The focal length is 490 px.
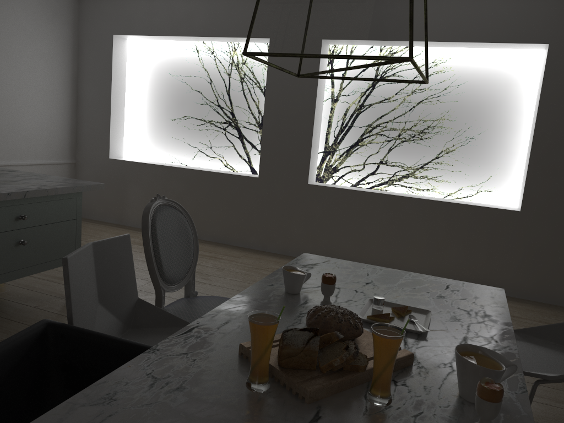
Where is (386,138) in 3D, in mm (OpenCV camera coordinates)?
(967, -676, 4525)

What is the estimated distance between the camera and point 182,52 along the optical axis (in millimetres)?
5185

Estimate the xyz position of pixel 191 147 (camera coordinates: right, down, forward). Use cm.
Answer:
(-98, -69, 528)

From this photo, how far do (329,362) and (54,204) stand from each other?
222cm

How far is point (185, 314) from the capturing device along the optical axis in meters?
1.94

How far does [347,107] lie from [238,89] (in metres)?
1.16

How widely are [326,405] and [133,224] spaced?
4.49 m

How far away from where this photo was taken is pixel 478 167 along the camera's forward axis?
427cm

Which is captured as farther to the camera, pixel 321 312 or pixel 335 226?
pixel 335 226

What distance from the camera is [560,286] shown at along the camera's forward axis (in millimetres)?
3781

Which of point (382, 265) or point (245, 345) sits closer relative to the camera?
point (245, 345)

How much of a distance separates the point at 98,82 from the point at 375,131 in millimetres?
2911

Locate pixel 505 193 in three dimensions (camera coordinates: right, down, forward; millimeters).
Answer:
(1931, -154, 4213)

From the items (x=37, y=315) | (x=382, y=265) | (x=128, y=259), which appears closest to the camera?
(x=128, y=259)

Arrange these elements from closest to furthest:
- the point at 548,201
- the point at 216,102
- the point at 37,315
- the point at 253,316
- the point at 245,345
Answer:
the point at 253,316
the point at 245,345
the point at 37,315
the point at 548,201
the point at 216,102

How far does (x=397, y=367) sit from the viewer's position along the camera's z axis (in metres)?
1.20

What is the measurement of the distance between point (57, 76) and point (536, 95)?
14.8ft

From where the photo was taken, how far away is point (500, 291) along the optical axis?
1.97 meters

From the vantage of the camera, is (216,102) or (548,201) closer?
(548,201)

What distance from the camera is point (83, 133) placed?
5.27 metres

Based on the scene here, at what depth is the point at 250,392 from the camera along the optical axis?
3.41ft

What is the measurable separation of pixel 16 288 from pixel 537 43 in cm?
403

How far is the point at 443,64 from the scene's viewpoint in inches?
168
